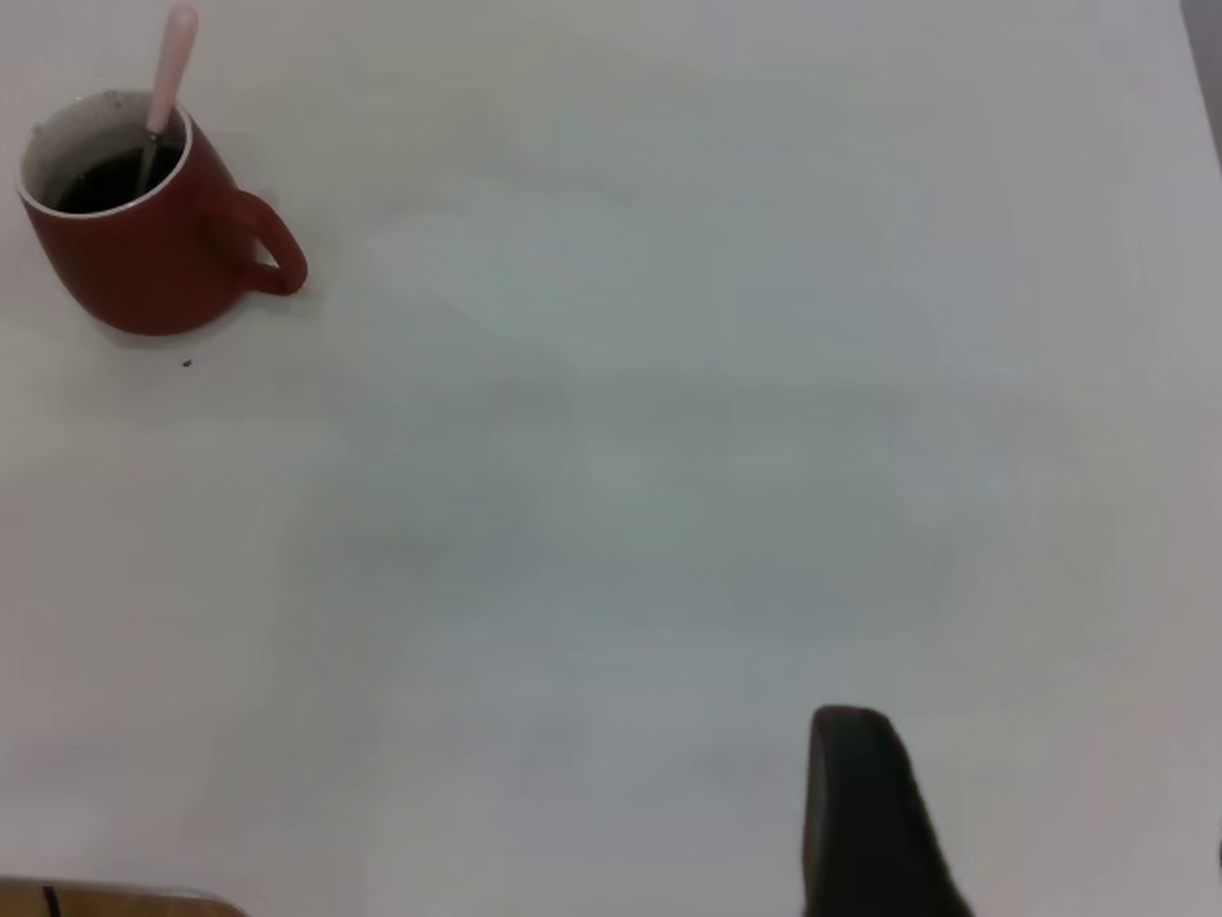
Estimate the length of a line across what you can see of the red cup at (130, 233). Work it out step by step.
Actual size: about 9.3 cm
Edge pixels: (64, 280), (223, 169)
Apparent size = sqrt((223 - 64)^2 + (280 - 169)^2) = 194 px
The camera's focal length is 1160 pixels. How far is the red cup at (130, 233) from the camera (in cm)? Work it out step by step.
Depth = focal length * actual size / apparent size = 1160 * 9.3 / 194 = 55.6 cm
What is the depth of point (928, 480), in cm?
53.5
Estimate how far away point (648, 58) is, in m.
0.673
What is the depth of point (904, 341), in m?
0.573
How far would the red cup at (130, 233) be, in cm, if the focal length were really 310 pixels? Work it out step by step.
Depth = focal length * actual size / apparent size = 310 * 9.3 / 194 = 14.9 cm
